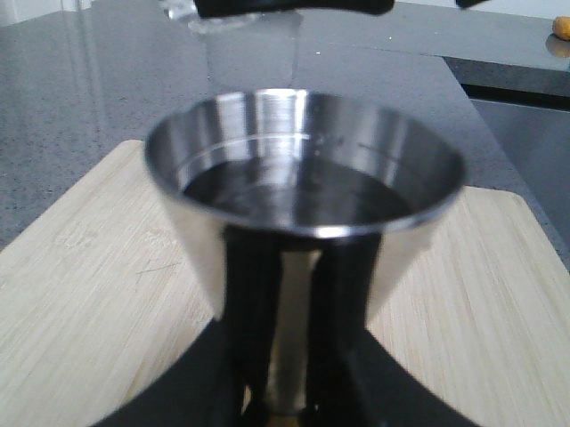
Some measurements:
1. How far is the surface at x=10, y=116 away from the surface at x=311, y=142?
Somewhere around 14.9 in.
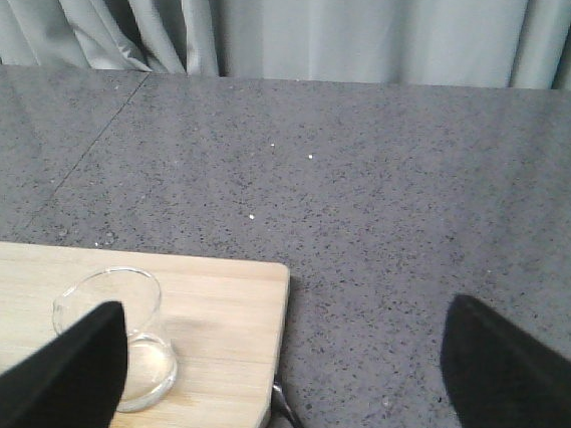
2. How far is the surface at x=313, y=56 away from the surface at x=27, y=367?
Somewhere around 21.4 in.
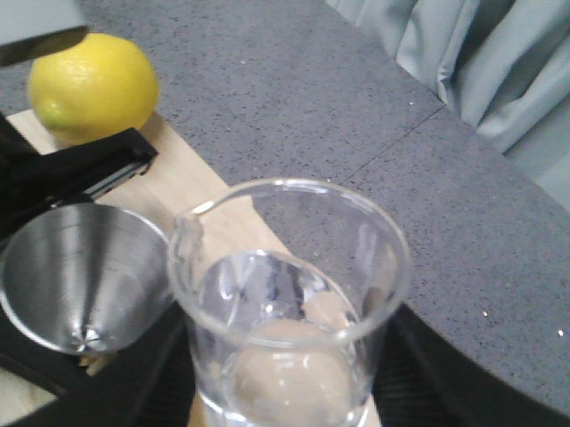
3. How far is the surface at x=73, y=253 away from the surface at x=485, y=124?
Somewhere around 18.9 in.
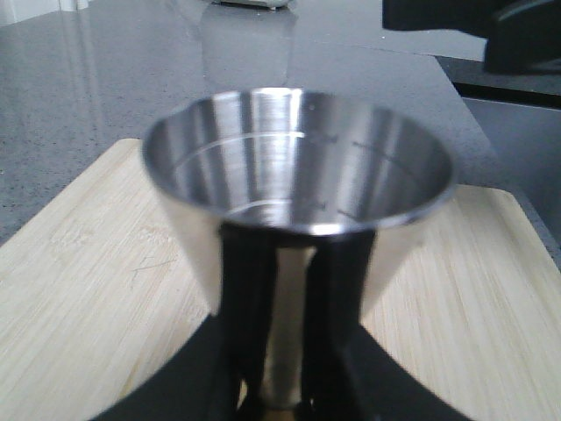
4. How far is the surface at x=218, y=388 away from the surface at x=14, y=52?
Somewhere around 22.8 in.
